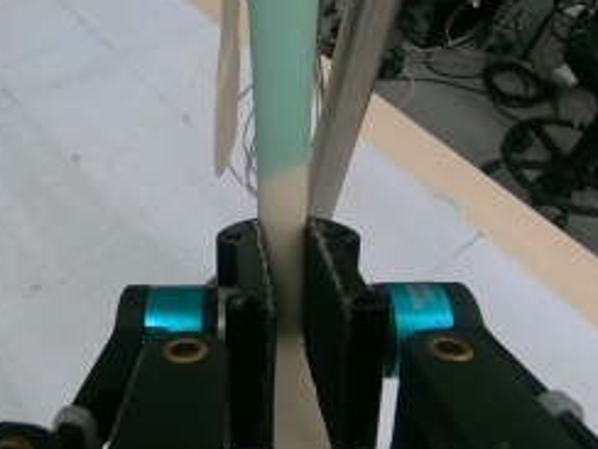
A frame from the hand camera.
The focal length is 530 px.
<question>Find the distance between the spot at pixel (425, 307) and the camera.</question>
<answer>3.4 in</answer>
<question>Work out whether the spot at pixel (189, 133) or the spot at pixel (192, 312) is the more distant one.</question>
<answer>The spot at pixel (189, 133)</answer>
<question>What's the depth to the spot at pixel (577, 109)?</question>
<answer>67.3 in</answer>
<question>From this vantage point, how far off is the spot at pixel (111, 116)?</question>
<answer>20.9 in</answer>
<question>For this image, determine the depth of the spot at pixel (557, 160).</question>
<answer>53.2 in</answer>
